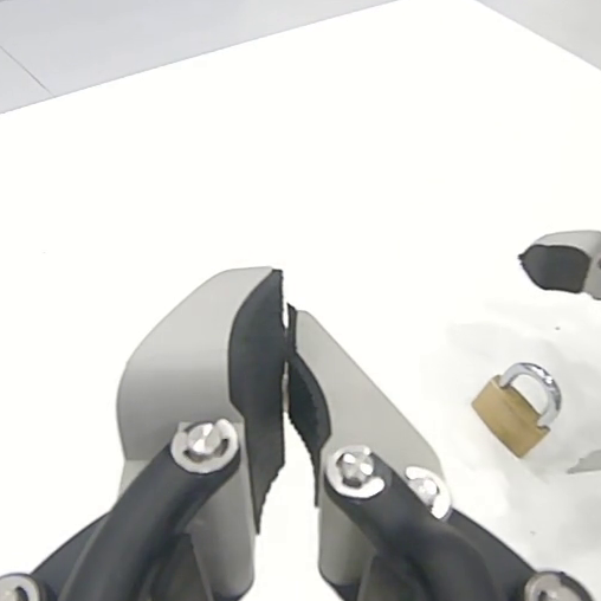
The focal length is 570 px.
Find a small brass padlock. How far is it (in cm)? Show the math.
Pixel: (503, 408)
Edge pixels: (495, 378), (548, 430)
Size in pixels = √((548 - 495)² + (430 - 378)²) = 74 px
Actual size ≈ 4.2 cm
Depth = focal length × actual size / size in pixels = 570 × 4.2 / 74 = 32.4 cm
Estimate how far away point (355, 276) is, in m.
0.422
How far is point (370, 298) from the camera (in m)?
0.411
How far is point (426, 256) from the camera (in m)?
0.446
